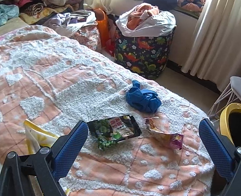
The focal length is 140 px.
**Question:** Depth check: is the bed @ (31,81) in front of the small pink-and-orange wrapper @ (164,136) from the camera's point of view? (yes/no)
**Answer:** no

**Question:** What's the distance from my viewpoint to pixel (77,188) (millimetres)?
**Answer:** It's 149 mm away.

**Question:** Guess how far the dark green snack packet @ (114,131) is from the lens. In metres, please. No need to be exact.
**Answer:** About 0.21 m from the camera.

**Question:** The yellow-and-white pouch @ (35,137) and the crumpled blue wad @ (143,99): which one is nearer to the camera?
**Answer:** The yellow-and-white pouch is closer to the camera.

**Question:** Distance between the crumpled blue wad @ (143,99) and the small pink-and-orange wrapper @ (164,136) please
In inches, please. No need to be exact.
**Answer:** ~3 in

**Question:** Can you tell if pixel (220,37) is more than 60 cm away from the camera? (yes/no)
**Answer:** yes

